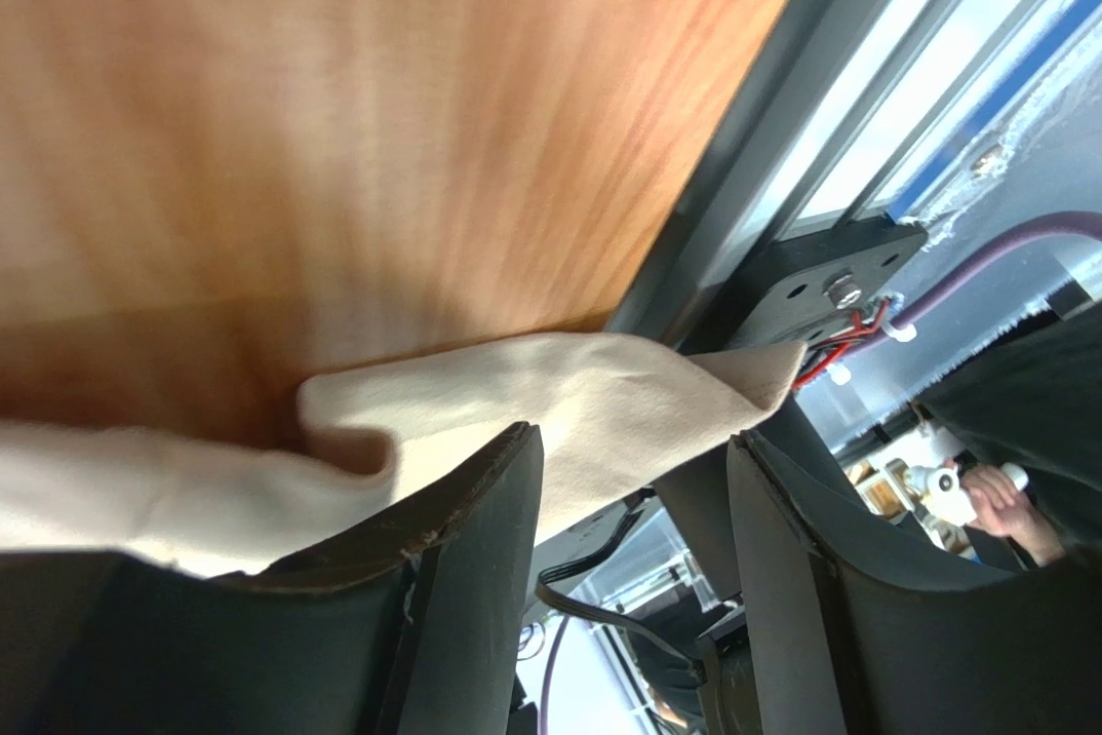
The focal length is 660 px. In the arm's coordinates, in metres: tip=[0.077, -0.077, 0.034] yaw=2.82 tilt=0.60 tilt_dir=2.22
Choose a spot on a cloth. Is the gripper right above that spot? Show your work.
Cloth: pixel (208, 507)
Going straight down, the gripper lands at: (594, 372)
Gap right in the image ≈ -0.058 m
Gap up in the image ≈ 0.061 m (measured parallel to the ground, though from here the point appears below the landing spot)
Image right, in the arm's axes = (cos(yaw), sin(yaw)) = (cos(2.82), sin(2.82)) = (-0.949, 0.316)
Image up, in the arm's axes = (-sin(yaw), cos(yaw)) = (-0.316, -0.949)
Move = gap right × image right + gap up × image up = -0.058 × (-0.949, 0.316) + 0.061 × (-0.316, -0.949) = (0.036, -0.076) m
New position = tip + move = (0.077, -0.077) + (0.036, -0.076) = (0.113, -0.153) m
Length of the move = √(0.036² + (-0.076)²) = 0.084 m
Lined up (within 0.02 m)? 0.084 ≥ 0.02, so no
